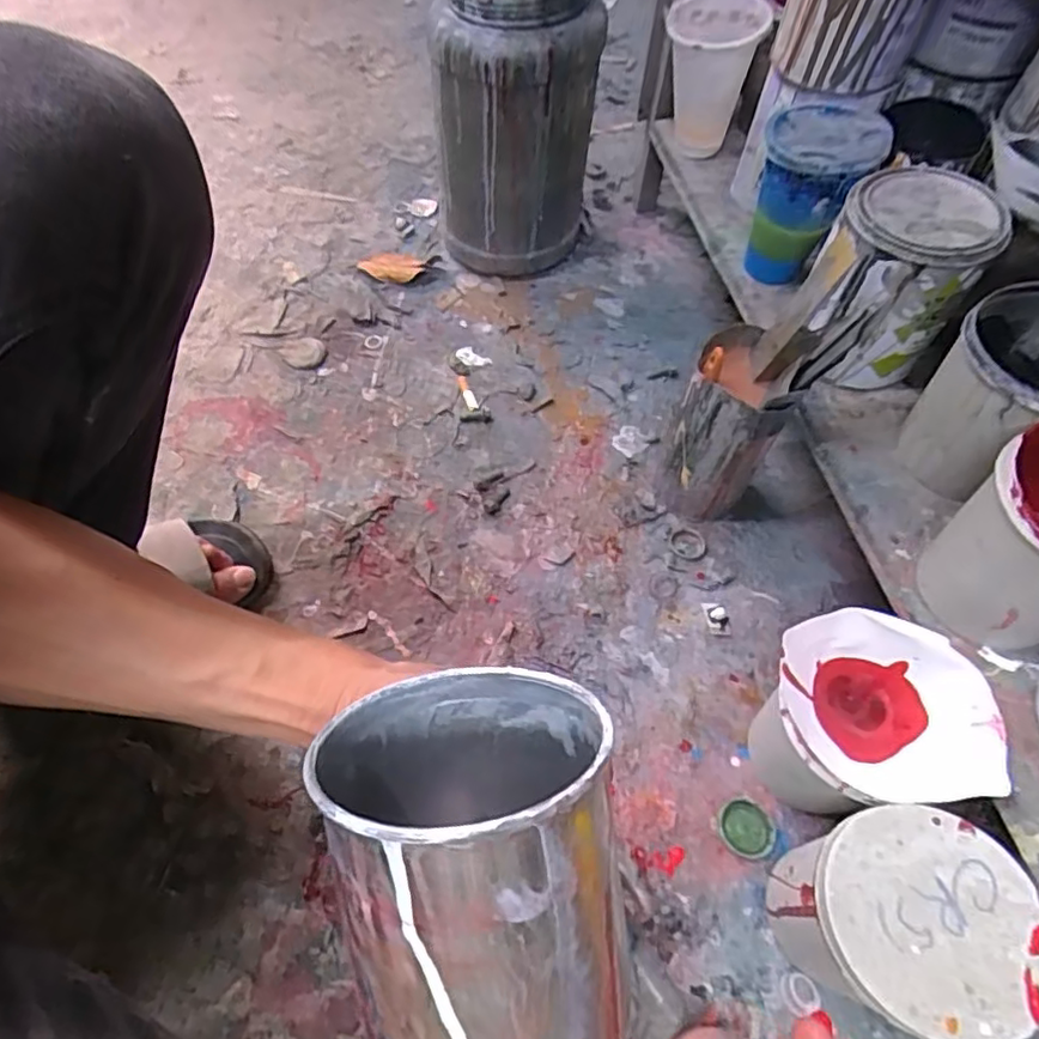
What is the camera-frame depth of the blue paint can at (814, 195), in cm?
59.9
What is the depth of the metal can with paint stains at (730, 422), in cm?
60.6
